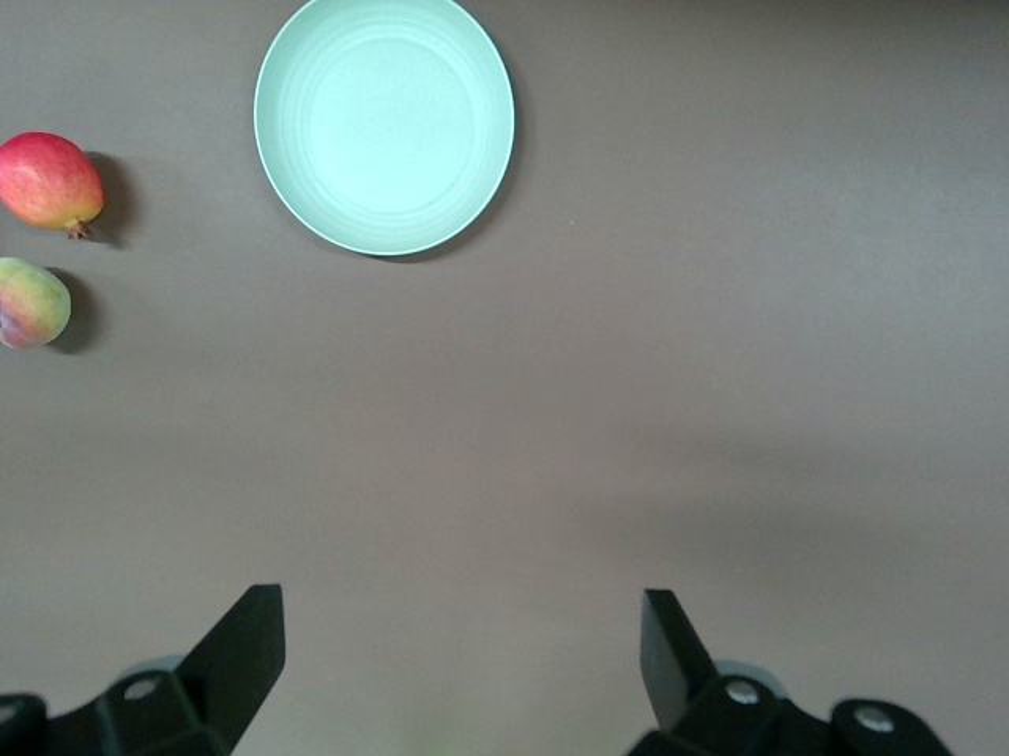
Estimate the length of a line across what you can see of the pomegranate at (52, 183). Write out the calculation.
Real span ≈ 8.0 cm
Edge pixels: (52, 134), (52, 229)
Span in pixels = 229 - 134 = 95 px
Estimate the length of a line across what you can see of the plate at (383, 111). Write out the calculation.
Real span ≈ 22.6 cm
Edge pixels: (256, 127), (513, 127)
Span in pixels = 513 - 256 = 257 px
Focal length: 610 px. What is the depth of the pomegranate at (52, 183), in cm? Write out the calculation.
Depth = focal length × real span / span in pixels = 610 × 8.0 / 95 = 51.4 cm
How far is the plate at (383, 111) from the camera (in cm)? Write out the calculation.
Depth = focal length × real span / span in pixels = 610 × 22.6 / 257 = 53.6 cm
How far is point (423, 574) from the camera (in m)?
0.62
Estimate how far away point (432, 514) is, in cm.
61.2
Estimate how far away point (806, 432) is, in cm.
58.2
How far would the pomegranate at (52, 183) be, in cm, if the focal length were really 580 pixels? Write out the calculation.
Depth = focal length × real span / span in pixels = 580 × 8.0 / 95 = 48.8 cm
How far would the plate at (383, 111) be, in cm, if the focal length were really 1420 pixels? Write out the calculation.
Depth = focal length × real span / span in pixels = 1420 × 22.6 / 257 = 124.9 cm
